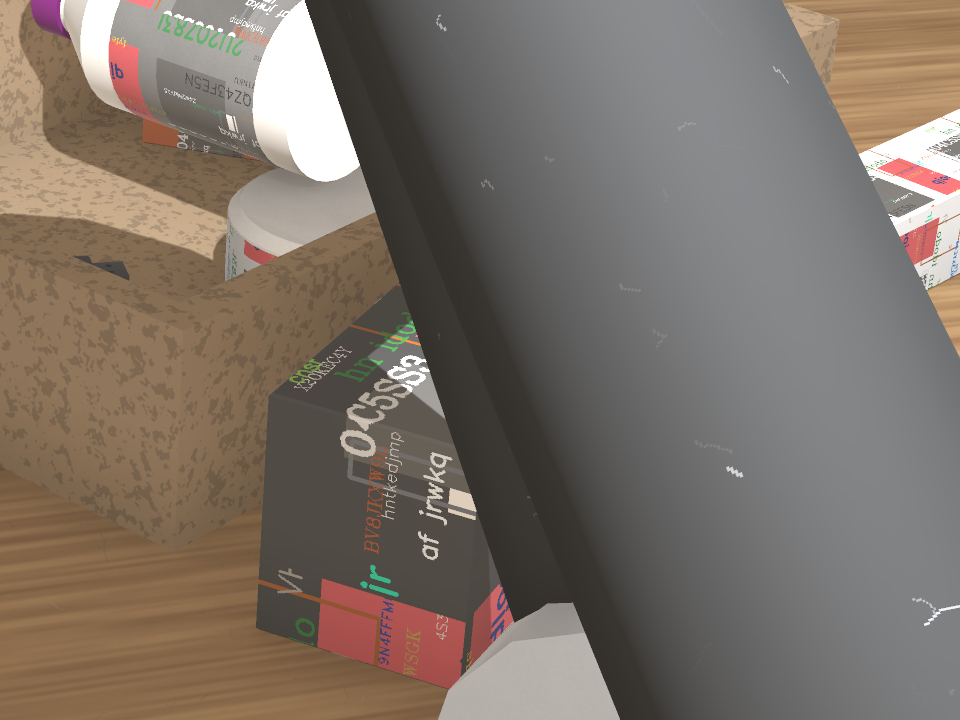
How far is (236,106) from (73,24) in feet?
0.283

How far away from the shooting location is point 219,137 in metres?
1.016

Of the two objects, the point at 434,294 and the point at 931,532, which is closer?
the point at 931,532

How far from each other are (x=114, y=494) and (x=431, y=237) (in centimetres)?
40.2

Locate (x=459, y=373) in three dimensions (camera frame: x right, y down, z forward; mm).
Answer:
(-4, 3, 585)

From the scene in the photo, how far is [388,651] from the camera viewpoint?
81.0cm

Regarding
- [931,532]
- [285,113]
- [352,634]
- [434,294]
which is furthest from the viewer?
[285,113]

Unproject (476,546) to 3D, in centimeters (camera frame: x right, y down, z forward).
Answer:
(-0.1, 5.1, 78.6)

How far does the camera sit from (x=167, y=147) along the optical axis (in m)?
1.123

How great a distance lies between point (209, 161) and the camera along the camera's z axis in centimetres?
111.4

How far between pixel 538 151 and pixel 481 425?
13.9cm

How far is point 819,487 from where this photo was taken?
42.1 centimetres

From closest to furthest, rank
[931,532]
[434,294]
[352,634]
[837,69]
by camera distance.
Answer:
[931,532], [434,294], [352,634], [837,69]

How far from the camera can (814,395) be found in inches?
16.83

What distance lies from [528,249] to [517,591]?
0.546ft

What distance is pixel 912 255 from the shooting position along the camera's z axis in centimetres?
104.9

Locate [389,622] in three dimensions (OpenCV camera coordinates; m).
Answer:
(-0.026, 0.074, 0.805)

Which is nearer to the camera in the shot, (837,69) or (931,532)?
(931,532)

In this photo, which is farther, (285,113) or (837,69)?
(837,69)

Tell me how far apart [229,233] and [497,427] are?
42.5cm

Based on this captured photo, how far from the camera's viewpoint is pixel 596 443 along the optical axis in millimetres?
440

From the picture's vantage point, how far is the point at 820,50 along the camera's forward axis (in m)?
1.102

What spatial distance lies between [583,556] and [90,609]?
0.409 meters
